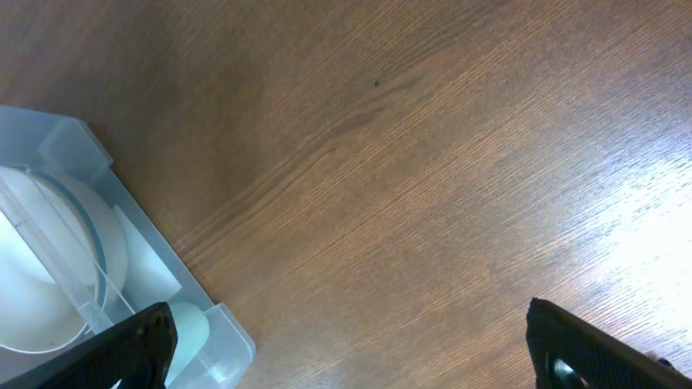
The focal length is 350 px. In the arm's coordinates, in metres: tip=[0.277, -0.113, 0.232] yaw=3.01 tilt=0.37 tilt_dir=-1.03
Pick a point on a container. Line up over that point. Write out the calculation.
Container: pixel (76, 225)
Spot straight below the gripper: (405, 196)
Error right in the picture ≈ -0.303 m
Error up in the picture ≈ -0.030 m
Picture right, in the arm's axes = (cos(yaw), sin(yaw)) = (cos(3.01), sin(3.01)) = (-0.991, 0.131)
Picture up, in the arm's axes = (-sin(yaw), cos(yaw)) = (-0.131, -0.991)
Move = error right × picture right + error up × picture up = -0.303 × (-0.991, 0.131) + (-0.030) × (-0.131, -0.991) = (0.304, -0.010) m
New position = tip + move = (0.277, -0.113) + (0.304, -0.010) = (0.581, -0.123) m
Length of the move = √(0.304² + (-0.010)²) = 0.304 m
Lined up before the move (within 0.02 m)? 0.304 ≥ 0.02, so no
